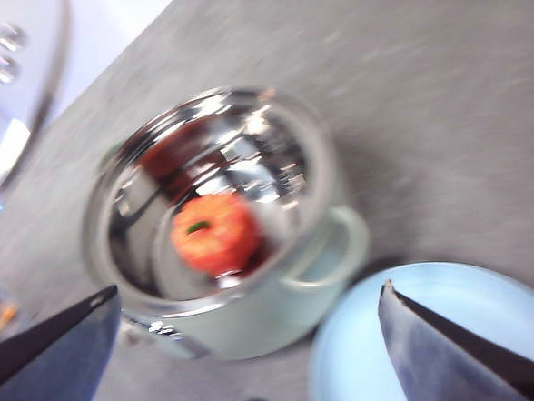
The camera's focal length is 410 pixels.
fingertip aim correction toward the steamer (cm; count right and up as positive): -2, -12
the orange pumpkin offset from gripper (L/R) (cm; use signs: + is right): -3
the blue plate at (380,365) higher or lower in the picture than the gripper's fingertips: lower
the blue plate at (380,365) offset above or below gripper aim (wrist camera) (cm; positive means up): -17
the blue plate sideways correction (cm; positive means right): 11
